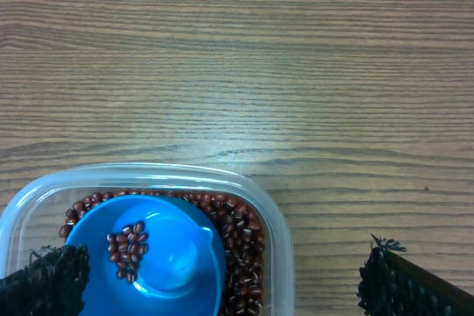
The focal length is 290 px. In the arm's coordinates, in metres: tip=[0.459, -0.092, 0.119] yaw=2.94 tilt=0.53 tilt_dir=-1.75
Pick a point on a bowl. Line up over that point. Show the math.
Bowl: pixel (33, 215)
Going straight down, the gripper lands at: (231, 226)
Gap right in the picture ≈ -0.111 m
Gap up in the picture ≈ 0.007 m
Picture right, in the arm's axes = (cos(yaw), sin(yaw)) = (cos(2.94), sin(2.94)) = (-0.980, 0.200)
Picture up, in the arm's axes = (-sin(yaw), cos(yaw)) = (-0.200, -0.980)
Move = gap right * picture right + gap up * picture up = -0.111 * (-0.980, 0.200) + 0.007 * (-0.200, -0.980) = (0.107, -0.029) m
New position = tip + move = (0.459, -0.092) + (0.107, -0.029) = (0.566, -0.121) m
Length of the move = sqrt(0.107^2 + (-0.029)^2) = 0.111 m
Lined up before moving (within 0.02 m)? 0.111 >= 0.02, so no
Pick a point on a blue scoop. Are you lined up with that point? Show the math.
Blue scoop: pixel (175, 288)
Going straight down, the gripper lands at: (231, 226)
Gap right in the picture ≈ -0.035 m
Gap up in the picture ≈ -0.040 m
Picture right, in the arm's axes = (cos(yaw), sin(yaw)) = (cos(2.94), sin(2.94)) = (-0.980, 0.200)
Picture up, in the arm's axes = (-sin(yaw), cos(yaw)) = (-0.200, -0.980)
Move = gap right * picture right + gap up * picture up = -0.035 * (-0.980, 0.200) + (-0.040) * (-0.200, -0.980) = (0.042, 0.032) m
New position = tip + move = (0.459, -0.092) + (0.042, 0.032) = (0.501, -0.060) m
Length of the move = sqrt(0.042^2 + 0.032^2) = 0.053 m
Lined up (within 0.02 m)? 0.053 >= 0.02, so no
